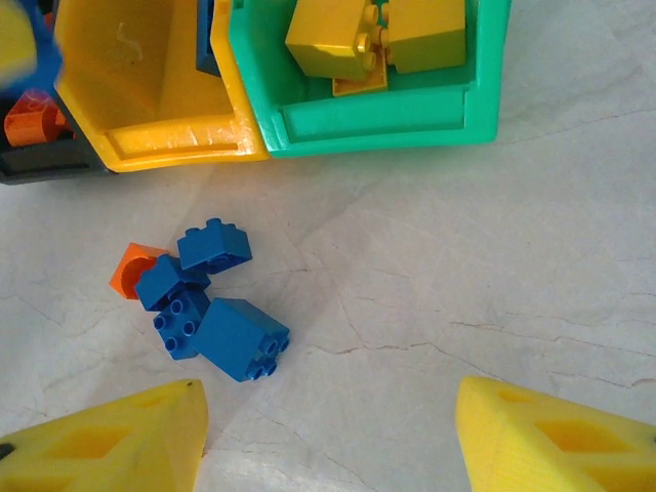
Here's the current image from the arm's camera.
Sweeping left in the camera image, does the gripper travel toward or away from the blue brick located at (x=215, y=248)?

Toward

If you're looking at the blue brick located at (x=215, y=248) in the image and want to look at the hollow yellow lego located at (x=333, y=35) next, which way do you shift your gaze, left or right?

Right

